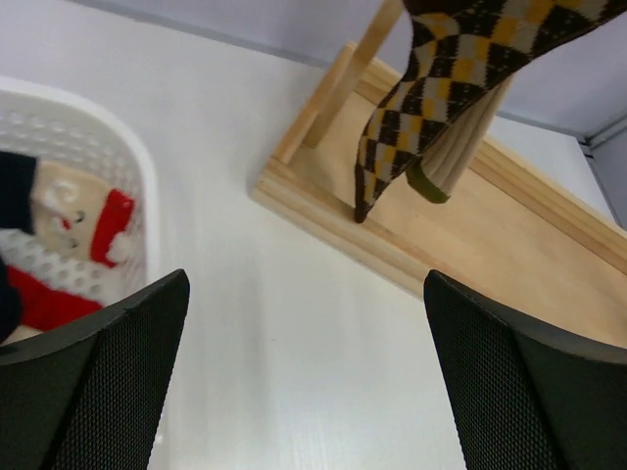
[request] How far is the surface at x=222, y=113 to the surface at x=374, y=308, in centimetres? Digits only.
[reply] 25.1
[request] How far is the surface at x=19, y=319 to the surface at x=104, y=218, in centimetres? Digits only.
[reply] 7.6
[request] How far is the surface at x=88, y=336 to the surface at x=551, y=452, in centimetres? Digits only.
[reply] 10.0
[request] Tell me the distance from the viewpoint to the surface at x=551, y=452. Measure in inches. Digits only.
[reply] 3.0
